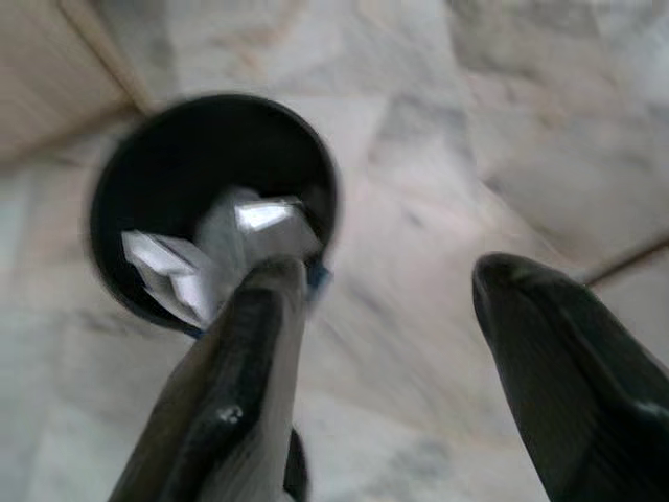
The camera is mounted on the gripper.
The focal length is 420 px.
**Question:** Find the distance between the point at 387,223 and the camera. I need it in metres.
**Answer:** 0.758

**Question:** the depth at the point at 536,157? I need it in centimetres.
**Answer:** 81.1

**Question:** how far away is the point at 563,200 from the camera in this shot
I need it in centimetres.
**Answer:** 80.1

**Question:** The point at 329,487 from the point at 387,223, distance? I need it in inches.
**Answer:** 17.1

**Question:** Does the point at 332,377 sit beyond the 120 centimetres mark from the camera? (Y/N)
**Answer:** N

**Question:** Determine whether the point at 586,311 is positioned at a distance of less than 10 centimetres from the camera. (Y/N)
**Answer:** Y

